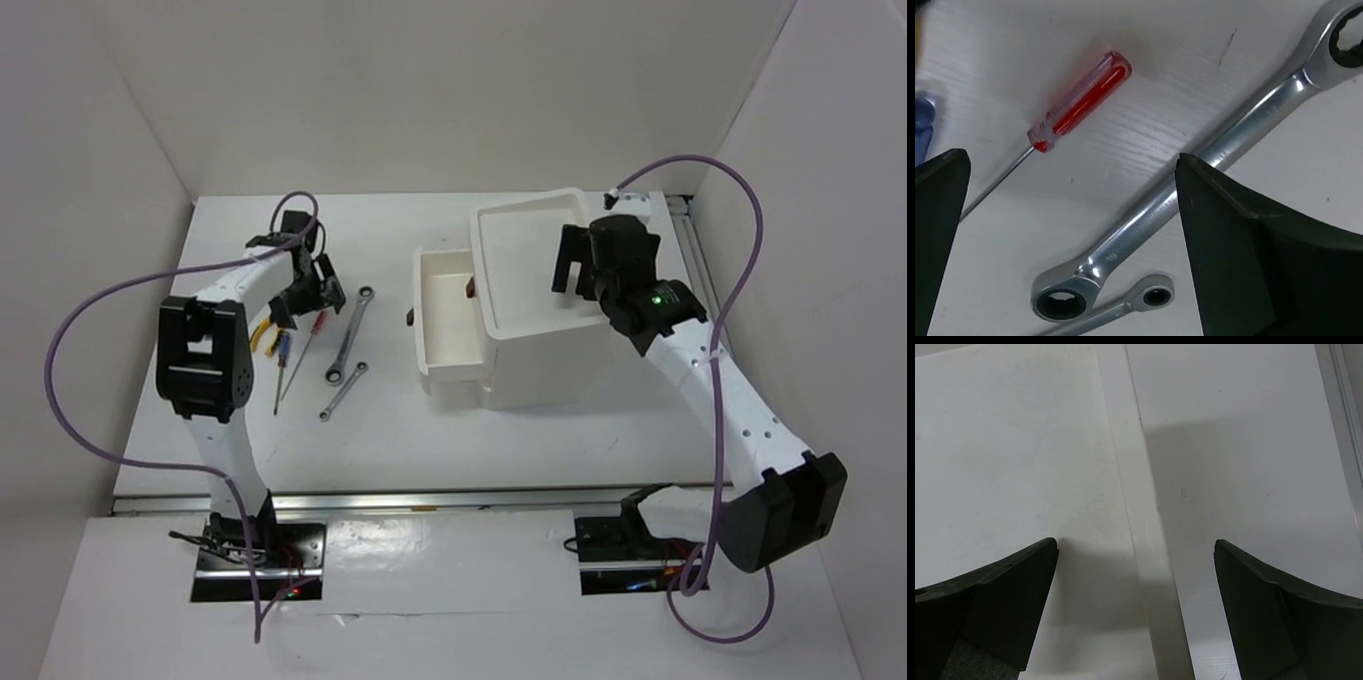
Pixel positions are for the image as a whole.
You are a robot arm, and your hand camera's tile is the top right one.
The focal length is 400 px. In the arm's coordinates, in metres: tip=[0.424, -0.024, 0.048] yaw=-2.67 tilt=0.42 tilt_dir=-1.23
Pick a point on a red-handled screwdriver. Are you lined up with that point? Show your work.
Red-handled screwdriver: pixel (1080, 100)
Spot straight below the gripper: (1068, 132)
Gap right in the image: about 0.005 m
Gap up in the image: about 0.014 m
Image right, in the arm's axes = (cos(yaw), sin(yaw)) = (cos(-2.67), sin(-2.67)) = (-0.891, -0.454)
Image up, in the arm's axes = (-sin(yaw), cos(yaw)) = (0.454, -0.891)
Move = gap right * image right + gap up * image up = 0.005 * (-0.891, -0.454) + 0.014 * (0.454, -0.891) = (0.002, -0.015) m
Target = tip + move = (0.424, -0.024) + (0.002, -0.015) = (0.426, -0.039) m
Length of the move = sqrt(0.002^2 + (-0.015)^2) = 0.015 m
Lined up (within 0.02 m)? 0.015 < 0.02, so yes
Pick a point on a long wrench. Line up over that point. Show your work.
Long wrench: pixel (1237, 143)
Spot straight below the gripper: (1068, 132)
Gap right in the image: about 0.078 m
Gap up in the image: about -0.012 m
Image right, in the arm's axes = (cos(yaw), sin(yaw)) = (cos(-2.67), sin(-2.67)) = (-0.891, -0.454)
Image up, in the arm's axes = (-sin(yaw), cos(yaw)) = (0.454, -0.891)
Move = gap right * image right + gap up * image up = 0.078 * (-0.891, -0.454) + (-0.012) * (0.454, -0.891) = (-0.075, -0.025) m
Target = tip + move = (0.424, -0.024) + (-0.075, -0.025) = (0.349, -0.049) m
Length of the move = sqrt((-0.075)^2 + (-0.025)^2) = 0.079 m
Already lined up (within 0.02 m)? 0.079 >= 0.02, so no
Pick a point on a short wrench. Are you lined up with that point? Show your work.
Short wrench: pixel (1095, 320)
Spot straight below the gripper: (1068, 132)
Gap right in the image: about 0.014 m
Gap up in the image: about -0.137 m
Image right, in the arm's axes = (cos(yaw), sin(yaw)) = (cos(-2.67), sin(-2.67)) = (-0.891, -0.454)
Image up, in the arm's axes = (-sin(yaw), cos(yaw)) = (0.454, -0.891)
Move = gap right * image right + gap up * image up = 0.014 * (-0.891, -0.454) + (-0.137) * (0.454, -0.891) = (-0.075, 0.116) m
Target = tip + move = (0.424, -0.024) + (-0.075, 0.116) = (0.349, 0.092) m
Length of the move = sqrt((-0.075)^2 + 0.116^2) = 0.138 m
Lined up (within 0.02 m)? 0.138 >= 0.02, so no
